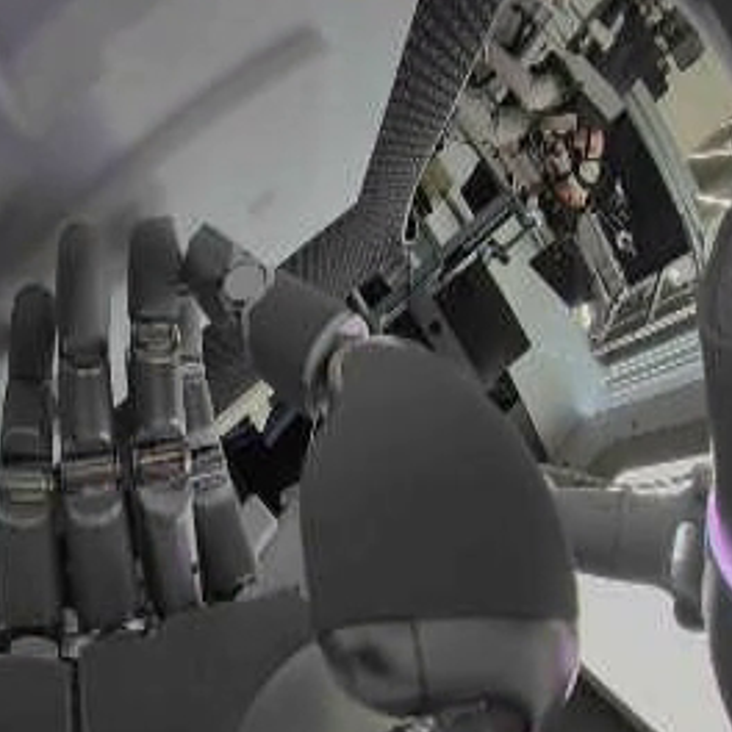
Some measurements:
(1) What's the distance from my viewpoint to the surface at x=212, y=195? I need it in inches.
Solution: about 5.1 in
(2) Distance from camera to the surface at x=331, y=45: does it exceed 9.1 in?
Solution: no
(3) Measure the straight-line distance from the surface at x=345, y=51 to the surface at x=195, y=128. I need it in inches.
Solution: about 2.4 in
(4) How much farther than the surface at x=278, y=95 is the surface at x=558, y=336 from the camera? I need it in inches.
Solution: about 137.7 in
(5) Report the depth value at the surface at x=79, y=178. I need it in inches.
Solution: about 2.9 in
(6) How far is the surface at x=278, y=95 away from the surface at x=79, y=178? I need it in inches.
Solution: about 2.7 in
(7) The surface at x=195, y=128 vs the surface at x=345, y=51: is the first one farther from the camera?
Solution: no
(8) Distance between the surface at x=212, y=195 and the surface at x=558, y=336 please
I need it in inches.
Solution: about 158.3 in
